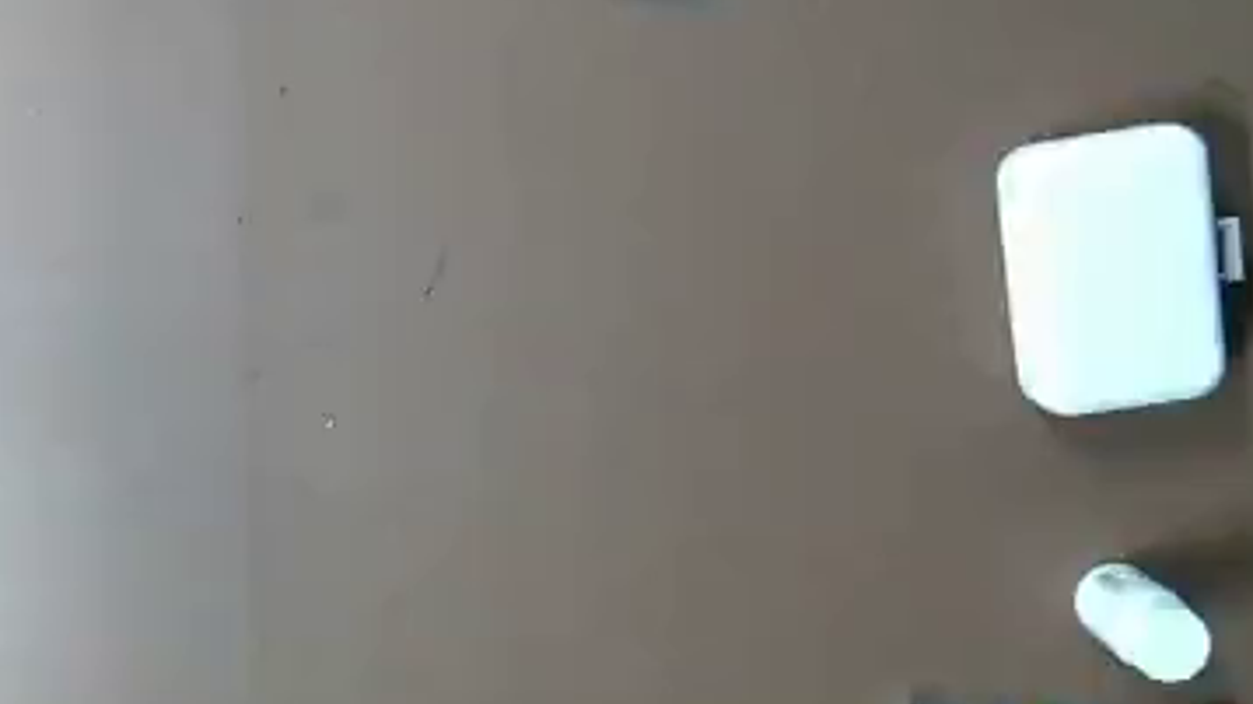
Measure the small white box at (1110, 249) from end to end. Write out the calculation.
Actual span ≈ 10.6 cm
Endpoints: (1095, 135), (1131, 406)
Span in the image = √((1131 - 1095)² + (406 - 135)²) = 273 px
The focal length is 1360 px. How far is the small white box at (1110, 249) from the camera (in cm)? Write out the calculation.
Depth = focal length · actual span / span in the image = 1360 · 10.6 / 273 = 52.8 cm
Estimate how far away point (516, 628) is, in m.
0.587
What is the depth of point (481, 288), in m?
0.566
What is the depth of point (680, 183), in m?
0.556
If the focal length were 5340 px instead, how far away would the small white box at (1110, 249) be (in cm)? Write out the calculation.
Depth = focal length · actual span / span in the image = 5340 · 10.6 / 273 = 207.3 cm
